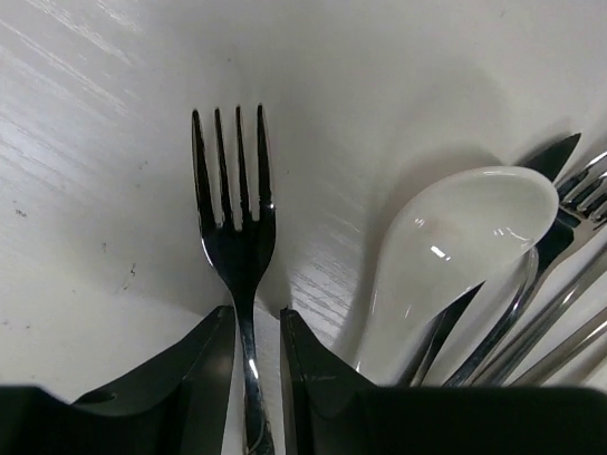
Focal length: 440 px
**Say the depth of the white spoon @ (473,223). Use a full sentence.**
The white spoon @ (473,223) lies at roughly 12.0 centimeters from the camera.

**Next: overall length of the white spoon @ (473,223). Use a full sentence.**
At its longest, the white spoon @ (473,223) measures roughly 7.0 centimeters.

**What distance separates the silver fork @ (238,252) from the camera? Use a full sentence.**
The camera sees the silver fork @ (238,252) at a depth of 13.5 centimeters.

